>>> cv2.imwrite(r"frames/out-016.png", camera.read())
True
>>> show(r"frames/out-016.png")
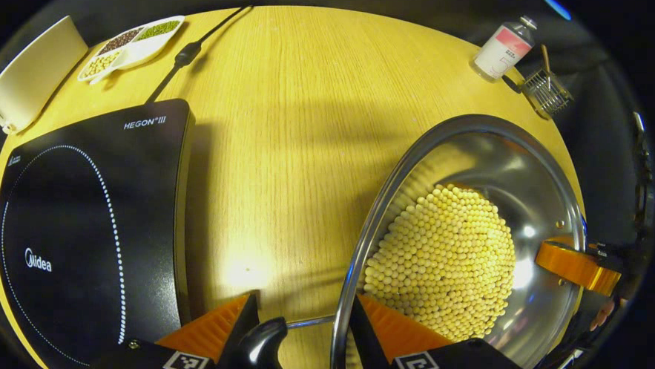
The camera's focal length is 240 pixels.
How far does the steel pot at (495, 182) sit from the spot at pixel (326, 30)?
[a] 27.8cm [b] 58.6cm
a

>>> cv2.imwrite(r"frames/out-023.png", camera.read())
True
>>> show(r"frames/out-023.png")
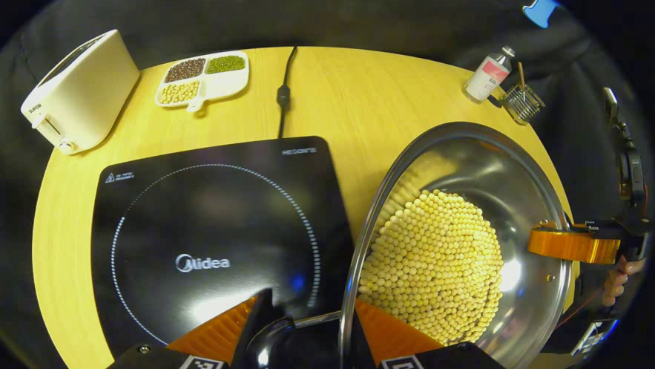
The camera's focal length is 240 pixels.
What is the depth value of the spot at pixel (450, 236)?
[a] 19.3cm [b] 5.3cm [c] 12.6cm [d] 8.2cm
a

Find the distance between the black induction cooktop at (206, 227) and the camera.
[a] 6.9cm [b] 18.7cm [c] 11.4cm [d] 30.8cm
b

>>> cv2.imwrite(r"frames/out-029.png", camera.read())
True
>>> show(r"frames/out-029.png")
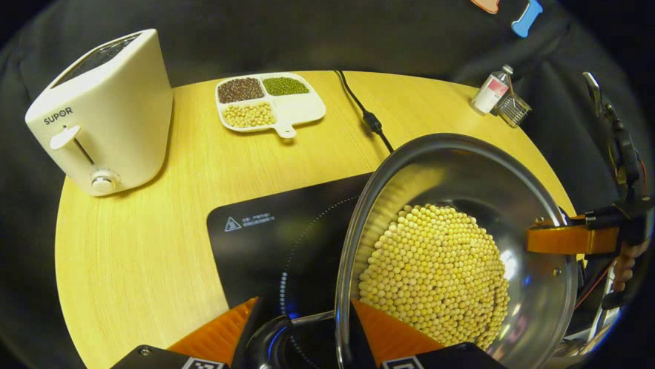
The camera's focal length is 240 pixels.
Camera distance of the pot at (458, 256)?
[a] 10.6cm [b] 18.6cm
b

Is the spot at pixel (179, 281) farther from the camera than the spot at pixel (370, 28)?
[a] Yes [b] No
b

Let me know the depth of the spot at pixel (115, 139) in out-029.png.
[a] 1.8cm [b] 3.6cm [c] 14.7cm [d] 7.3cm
c

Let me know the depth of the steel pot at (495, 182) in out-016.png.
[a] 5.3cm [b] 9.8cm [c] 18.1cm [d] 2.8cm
c

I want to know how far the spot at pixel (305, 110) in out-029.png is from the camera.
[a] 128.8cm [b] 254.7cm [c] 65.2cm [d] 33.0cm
d

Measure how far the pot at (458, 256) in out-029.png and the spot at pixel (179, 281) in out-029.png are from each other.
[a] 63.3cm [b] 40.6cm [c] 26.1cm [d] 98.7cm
c

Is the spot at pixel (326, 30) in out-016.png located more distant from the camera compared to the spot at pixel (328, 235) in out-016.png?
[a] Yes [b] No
a

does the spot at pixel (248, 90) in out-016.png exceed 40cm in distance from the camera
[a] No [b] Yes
a

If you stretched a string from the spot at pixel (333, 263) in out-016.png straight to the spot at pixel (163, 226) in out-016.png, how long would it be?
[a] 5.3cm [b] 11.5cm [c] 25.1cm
b

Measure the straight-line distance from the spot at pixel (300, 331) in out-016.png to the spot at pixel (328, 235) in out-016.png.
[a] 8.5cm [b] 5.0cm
a

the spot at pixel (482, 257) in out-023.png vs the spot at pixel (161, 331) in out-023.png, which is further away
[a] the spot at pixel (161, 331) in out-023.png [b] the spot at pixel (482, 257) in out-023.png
b

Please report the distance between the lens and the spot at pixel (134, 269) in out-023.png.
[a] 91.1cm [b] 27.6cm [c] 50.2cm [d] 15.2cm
d

